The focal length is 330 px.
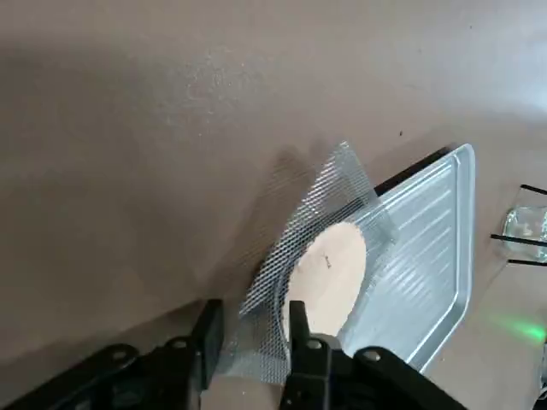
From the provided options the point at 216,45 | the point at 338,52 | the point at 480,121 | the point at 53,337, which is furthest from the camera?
the point at 480,121

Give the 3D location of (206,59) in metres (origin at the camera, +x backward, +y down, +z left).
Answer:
(-0.141, -0.064, 0.029)

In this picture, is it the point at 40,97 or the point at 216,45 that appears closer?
the point at 40,97

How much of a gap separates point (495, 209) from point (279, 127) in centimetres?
37.5

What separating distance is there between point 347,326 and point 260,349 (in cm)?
7.3

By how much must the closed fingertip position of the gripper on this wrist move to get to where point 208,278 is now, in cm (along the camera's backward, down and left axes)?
(-0.4, -1.7, 2.3)

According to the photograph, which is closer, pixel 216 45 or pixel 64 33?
pixel 64 33

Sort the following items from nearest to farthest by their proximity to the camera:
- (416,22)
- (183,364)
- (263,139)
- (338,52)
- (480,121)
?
(183,364), (263,139), (338,52), (416,22), (480,121)

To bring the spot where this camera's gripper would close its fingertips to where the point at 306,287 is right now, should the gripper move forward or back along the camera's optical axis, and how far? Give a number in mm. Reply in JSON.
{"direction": "forward", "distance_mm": 29}

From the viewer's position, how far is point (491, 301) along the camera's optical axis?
476 millimetres

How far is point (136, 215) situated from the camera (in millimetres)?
133

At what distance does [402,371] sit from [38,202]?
0.417 ft

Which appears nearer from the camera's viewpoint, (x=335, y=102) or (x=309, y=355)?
(x=309, y=355)

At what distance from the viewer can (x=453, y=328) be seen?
1.150 feet

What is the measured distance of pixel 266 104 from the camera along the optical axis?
6.48 inches

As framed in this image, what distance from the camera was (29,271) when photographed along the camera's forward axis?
0.112 meters

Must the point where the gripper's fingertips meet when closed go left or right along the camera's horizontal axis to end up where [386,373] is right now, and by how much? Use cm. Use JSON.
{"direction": "right", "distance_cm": 3.9}

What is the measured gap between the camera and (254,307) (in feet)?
0.568

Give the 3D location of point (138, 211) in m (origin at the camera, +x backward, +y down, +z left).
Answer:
(-0.133, 0.001, 0.055)

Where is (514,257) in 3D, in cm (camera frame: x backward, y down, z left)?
(-49.5, 7.2, -36.0)

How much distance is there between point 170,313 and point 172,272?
0.019 m

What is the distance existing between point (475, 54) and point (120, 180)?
1.096 feet

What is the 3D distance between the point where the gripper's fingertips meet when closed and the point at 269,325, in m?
0.025

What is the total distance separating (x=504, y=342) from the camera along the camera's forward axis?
1.865 ft

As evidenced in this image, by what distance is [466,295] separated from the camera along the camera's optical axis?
0.367 meters

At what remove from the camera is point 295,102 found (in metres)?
0.176

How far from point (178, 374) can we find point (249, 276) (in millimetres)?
88
